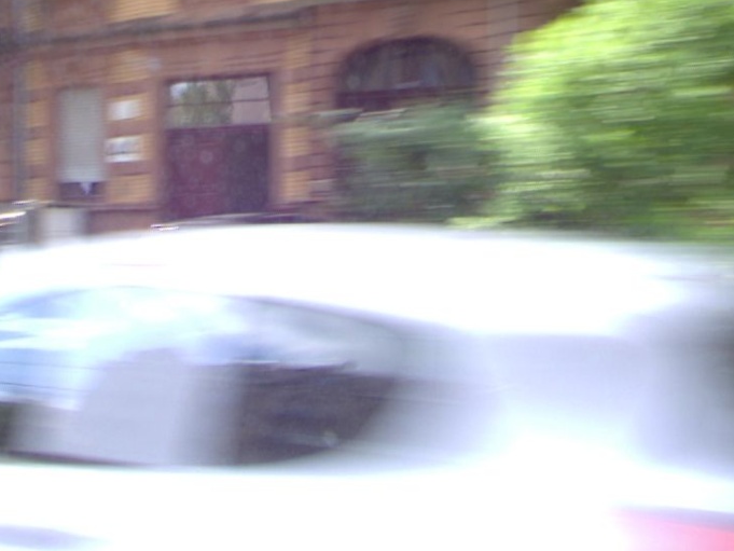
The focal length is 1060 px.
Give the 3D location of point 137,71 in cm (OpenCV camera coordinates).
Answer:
(-400, -339, 1787)

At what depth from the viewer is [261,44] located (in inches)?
661

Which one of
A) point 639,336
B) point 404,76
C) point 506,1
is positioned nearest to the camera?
point 639,336

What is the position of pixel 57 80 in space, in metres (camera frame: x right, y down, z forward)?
(-5.64, -3.40, 18.61)

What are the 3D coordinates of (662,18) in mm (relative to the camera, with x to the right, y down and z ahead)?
(2643, -2247, 9914)

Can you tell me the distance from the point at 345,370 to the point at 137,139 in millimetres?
15640

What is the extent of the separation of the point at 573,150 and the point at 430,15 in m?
6.89

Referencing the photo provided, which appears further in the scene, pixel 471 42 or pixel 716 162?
pixel 471 42

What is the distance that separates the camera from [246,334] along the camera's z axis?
2.45m

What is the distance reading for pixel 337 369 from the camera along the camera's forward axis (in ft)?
9.76

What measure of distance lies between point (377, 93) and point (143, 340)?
47.7 ft

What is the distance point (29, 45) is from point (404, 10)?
23.7 feet

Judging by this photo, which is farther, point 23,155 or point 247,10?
point 23,155

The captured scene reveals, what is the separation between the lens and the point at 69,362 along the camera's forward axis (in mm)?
3430

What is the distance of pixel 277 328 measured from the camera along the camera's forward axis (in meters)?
2.30

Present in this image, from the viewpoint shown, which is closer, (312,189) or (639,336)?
(639,336)

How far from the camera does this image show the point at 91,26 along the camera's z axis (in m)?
18.3

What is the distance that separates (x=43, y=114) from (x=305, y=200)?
5.62 metres

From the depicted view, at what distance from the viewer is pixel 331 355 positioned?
116 inches

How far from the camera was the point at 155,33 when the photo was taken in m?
17.4

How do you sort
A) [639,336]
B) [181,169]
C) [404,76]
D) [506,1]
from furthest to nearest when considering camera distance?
[404,76]
[181,169]
[506,1]
[639,336]

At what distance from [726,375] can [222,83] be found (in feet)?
59.1

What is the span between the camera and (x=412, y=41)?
16168 mm
